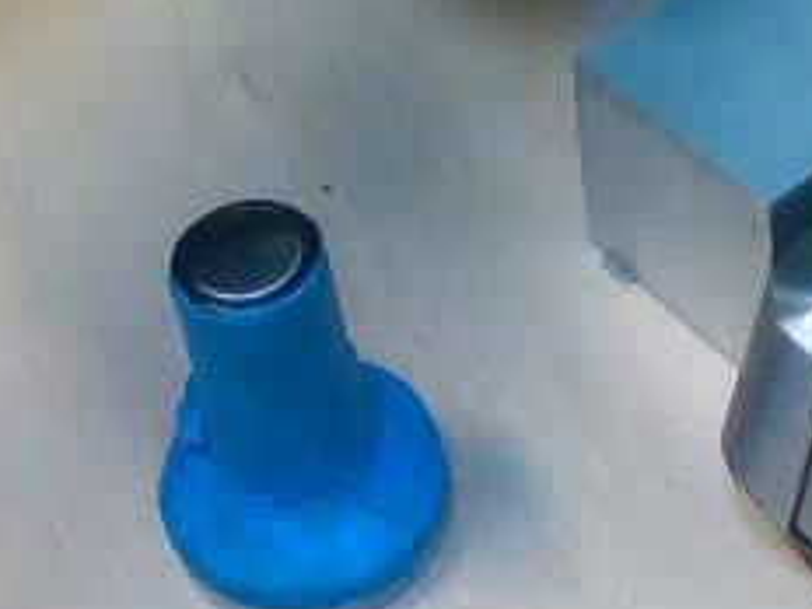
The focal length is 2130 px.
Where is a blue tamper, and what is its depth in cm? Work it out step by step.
Position in the image: (306, 477)
Edge pixels: (180, 414), (428, 414)
Apparent size = 428 - 180 = 248 px
Real size ~ 4.4 cm
Depth = focal length * real size / apparent size = 2130 * 4.4 / 248 = 37.8 cm
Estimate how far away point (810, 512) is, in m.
0.344
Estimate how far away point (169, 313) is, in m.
0.422
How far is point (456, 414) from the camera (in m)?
0.394
